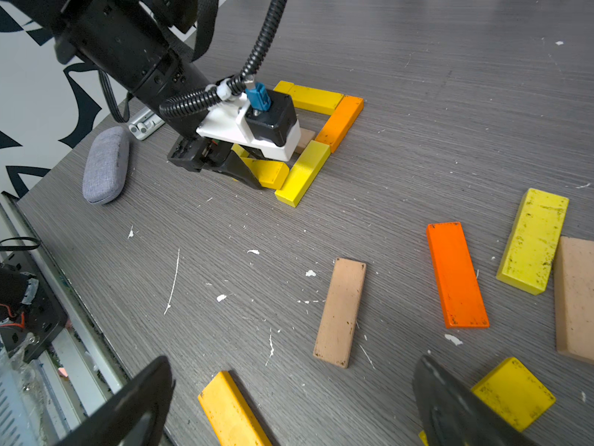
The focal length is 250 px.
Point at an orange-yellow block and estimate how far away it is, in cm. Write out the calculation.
Pixel: (232, 409)
Edge pixels: (213, 428), (249, 406)
Apparent span = √((249 - 213)² + (428 - 406)²) = 42 px
Actual span ≈ 3.5 cm
Distance = focal length · actual span / apparent span = 250 · 3.5 / 42 = 20.8 cm
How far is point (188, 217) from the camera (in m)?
0.359
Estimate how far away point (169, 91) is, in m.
0.217
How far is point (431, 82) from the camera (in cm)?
34.0
